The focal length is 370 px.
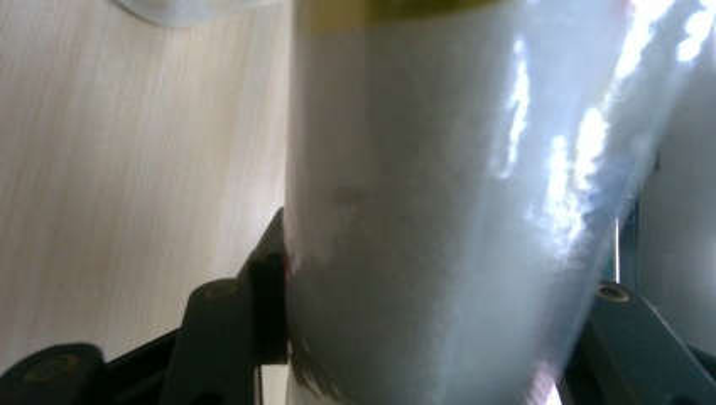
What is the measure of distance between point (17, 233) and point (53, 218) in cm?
1.1

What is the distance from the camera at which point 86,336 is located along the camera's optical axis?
14.5 centimetres

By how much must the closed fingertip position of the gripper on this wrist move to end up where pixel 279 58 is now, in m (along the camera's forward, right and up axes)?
(0.133, -0.061, 0.103)

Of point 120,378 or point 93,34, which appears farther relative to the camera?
point 93,34

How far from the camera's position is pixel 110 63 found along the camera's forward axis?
0.485ft

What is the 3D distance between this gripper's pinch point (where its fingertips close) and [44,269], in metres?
0.124

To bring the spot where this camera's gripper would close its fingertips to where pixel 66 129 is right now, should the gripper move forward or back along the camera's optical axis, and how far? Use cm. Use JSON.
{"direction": "forward", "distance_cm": 2.3}

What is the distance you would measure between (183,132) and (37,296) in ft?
0.293

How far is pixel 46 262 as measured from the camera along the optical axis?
13.1 centimetres

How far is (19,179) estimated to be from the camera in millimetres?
123

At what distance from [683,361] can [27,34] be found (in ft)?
0.631

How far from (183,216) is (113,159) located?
0.141 feet

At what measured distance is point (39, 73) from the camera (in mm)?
127

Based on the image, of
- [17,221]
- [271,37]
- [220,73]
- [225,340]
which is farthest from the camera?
[271,37]

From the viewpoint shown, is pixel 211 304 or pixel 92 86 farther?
pixel 92 86

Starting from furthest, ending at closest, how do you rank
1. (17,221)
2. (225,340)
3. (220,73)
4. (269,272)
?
(220,73), (17,221), (269,272), (225,340)

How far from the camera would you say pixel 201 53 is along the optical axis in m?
0.188

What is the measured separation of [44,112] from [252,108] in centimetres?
10.9

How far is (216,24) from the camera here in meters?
0.196

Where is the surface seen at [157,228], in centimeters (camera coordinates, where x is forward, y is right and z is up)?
(17.1, -9.3, -1.2)

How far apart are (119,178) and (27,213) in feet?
0.111

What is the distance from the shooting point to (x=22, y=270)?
0.125 meters

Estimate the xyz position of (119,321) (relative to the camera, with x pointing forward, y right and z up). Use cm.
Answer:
(15.6, -10.2, -5.1)

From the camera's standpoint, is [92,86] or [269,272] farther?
[92,86]

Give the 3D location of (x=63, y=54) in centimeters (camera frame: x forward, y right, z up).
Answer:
(13.3, -10.7, 5.4)

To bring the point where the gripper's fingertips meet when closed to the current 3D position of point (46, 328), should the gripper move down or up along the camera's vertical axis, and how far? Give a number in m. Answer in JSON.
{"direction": "down", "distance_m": 0.039}

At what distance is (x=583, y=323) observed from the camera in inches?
2.56
